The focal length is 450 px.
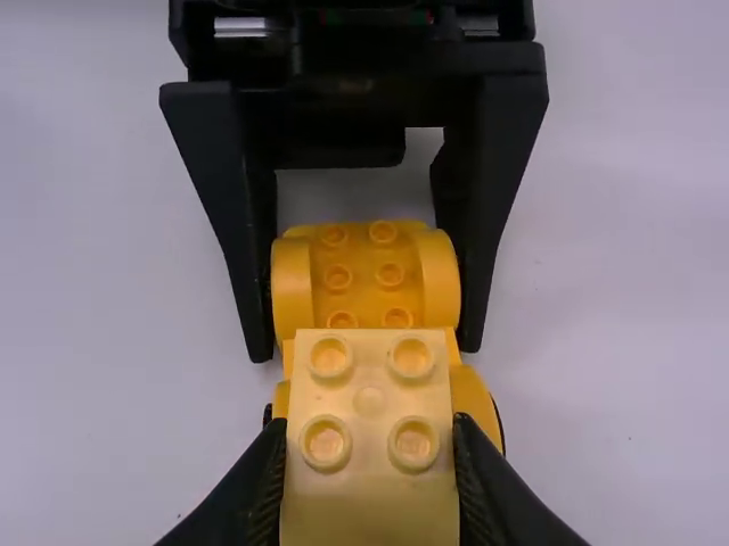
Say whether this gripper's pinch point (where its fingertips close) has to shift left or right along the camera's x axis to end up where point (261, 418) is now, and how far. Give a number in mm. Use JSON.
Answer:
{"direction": "left", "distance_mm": 33}

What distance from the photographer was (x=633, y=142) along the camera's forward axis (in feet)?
0.672

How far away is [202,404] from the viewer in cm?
14.0

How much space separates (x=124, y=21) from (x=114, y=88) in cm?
5.2

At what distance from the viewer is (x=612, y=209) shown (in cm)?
18.5

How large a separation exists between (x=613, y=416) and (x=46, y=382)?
0.183 metres

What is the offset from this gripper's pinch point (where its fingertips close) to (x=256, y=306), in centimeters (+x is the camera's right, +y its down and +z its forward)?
(-3.2, -2.7, 3.6)

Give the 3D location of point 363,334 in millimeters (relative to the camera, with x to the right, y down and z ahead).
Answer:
(0, 12, 93)

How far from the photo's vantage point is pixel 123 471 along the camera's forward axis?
0.130 m

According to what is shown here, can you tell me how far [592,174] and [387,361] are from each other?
0.155m

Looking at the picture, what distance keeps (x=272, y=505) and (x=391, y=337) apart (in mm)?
38

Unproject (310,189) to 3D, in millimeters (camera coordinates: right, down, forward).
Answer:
(-23, -36, 183)

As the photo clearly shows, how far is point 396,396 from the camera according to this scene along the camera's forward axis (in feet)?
0.285

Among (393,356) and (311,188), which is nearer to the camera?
(393,356)

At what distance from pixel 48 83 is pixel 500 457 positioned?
24.7 centimetres

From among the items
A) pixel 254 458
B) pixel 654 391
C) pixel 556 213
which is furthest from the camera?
pixel 556 213

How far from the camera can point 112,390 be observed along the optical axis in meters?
0.141

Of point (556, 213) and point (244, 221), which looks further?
point (556, 213)

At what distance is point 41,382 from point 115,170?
89mm

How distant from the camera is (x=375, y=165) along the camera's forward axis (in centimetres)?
17.4

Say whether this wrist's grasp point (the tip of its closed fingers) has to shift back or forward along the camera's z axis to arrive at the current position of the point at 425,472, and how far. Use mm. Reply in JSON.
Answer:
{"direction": "back", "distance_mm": 27}

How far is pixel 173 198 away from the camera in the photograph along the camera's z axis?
0.582 ft

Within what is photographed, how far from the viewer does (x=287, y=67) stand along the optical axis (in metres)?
0.118

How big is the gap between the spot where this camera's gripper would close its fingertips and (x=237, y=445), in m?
0.058

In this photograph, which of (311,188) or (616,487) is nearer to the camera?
(616,487)

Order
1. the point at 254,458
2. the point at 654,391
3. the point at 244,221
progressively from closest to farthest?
the point at 254,458 < the point at 244,221 < the point at 654,391

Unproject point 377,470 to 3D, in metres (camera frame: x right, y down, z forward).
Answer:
(0.002, 0.035, 0.080)
